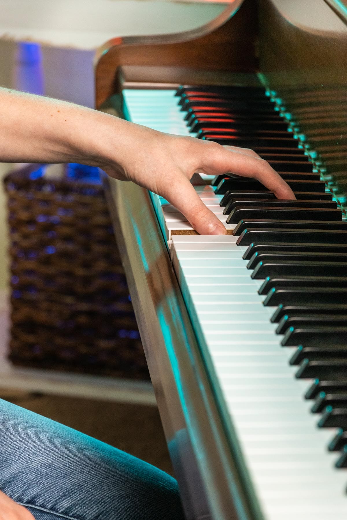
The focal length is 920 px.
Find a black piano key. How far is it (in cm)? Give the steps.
Pixel: (283, 213)
Edge pixels: (229, 213), (341, 214)
Size in the image = √((341 - 229)² + (214 - 213)²) = 112 px
Actual size ≈ 9.8 cm
Depth = focal length × actual size / size in the image = 920 × 9.8 / 112 = 80.5 cm
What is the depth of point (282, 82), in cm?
98.8
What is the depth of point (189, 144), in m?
0.826
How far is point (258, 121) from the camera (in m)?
0.967
